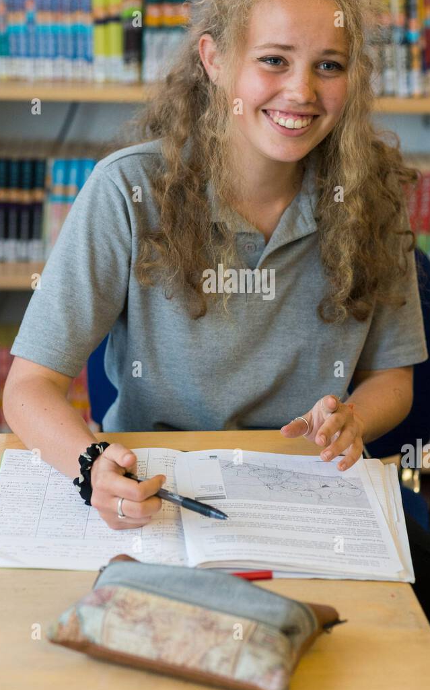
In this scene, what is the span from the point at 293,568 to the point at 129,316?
1.83 ft

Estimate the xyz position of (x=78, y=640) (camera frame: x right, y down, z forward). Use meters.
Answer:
(-0.11, 0.25, 0.84)

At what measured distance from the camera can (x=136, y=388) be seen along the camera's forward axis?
1472 millimetres

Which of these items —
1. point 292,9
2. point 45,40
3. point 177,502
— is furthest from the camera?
point 45,40

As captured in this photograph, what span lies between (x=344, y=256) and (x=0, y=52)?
4.32 feet

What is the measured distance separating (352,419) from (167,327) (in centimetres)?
32

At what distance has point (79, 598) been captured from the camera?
0.93 metres

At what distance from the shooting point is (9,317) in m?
2.87

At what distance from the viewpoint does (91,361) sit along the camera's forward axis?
5.21 ft

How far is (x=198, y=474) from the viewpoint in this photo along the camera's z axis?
1.16m

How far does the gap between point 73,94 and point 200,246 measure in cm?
109

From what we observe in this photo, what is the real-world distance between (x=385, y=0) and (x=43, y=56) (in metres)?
0.85

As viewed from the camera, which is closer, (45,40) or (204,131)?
(204,131)

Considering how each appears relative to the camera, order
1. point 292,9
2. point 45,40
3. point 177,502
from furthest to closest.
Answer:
point 45,40
point 292,9
point 177,502

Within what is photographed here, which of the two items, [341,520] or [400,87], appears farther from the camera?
[400,87]

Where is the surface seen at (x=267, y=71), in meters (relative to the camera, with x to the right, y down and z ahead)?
(0.07, -0.38, 1.35)

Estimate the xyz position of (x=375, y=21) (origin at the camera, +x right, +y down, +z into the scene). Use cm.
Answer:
(25, -49, 148)

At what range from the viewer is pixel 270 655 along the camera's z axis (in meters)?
0.81

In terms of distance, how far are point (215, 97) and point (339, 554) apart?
2.42 ft

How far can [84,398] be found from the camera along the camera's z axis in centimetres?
267

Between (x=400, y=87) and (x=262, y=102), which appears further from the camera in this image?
(x=400, y=87)

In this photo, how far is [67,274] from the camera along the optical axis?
4.47 ft

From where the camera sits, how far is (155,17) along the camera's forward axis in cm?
237
